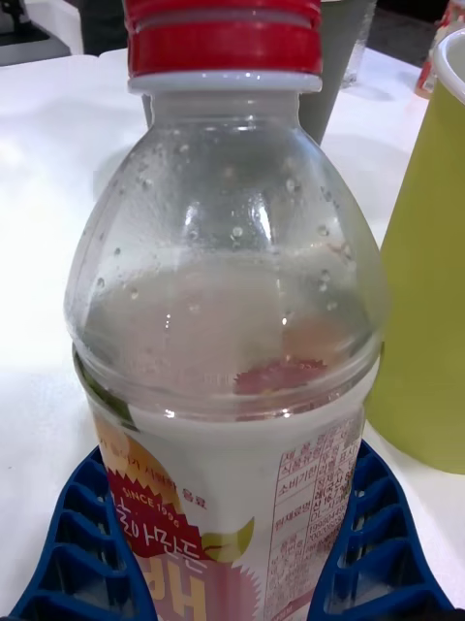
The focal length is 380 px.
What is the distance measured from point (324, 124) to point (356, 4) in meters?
0.09

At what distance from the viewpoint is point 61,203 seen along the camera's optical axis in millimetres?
454

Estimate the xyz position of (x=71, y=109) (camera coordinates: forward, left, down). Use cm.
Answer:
(61.7, 25.8, -33.5)

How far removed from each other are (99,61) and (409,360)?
33.04 inches

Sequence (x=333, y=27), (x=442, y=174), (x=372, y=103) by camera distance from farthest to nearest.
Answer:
(x=372, y=103) > (x=333, y=27) > (x=442, y=174)

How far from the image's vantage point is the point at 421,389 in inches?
8.95

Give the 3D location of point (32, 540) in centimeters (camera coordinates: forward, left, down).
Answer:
(22.8, 11.9, 13.8)

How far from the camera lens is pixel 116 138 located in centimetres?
56.2

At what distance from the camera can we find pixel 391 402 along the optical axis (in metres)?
0.26

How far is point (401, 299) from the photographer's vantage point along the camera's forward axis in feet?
0.71

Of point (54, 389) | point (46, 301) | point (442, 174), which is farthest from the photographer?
point (46, 301)

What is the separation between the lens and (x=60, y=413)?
0.929 ft

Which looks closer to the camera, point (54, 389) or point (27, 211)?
point (54, 389)

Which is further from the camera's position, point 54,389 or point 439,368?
point 54,389

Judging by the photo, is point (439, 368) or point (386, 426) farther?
point (386, 426)

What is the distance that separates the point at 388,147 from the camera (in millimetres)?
589

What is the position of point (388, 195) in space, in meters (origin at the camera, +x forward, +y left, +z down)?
(0.500, -0.212, -0.156)

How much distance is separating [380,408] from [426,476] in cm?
6.0

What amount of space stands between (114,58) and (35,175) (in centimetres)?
44.2

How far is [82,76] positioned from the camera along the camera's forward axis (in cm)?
70.7

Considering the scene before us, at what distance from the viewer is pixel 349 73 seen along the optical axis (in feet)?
2.39

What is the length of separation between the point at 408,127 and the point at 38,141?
0.59m
